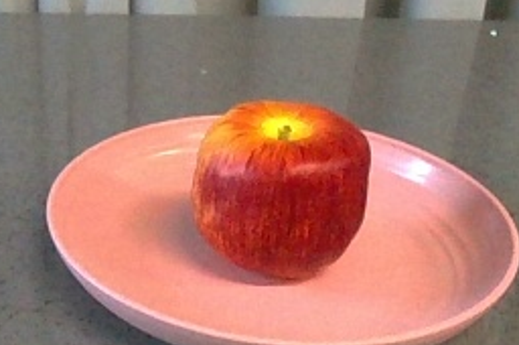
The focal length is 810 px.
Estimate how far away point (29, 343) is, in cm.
30.5
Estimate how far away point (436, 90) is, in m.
0.566
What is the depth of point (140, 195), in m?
0.391
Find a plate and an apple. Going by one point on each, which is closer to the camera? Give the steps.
Plate: at (434, 256), depth: about 35.0 cm
Apple: at (280, 175), depth: about 29.8 cm
Compare the depths: 29.8 < 35.0
Answer: apple
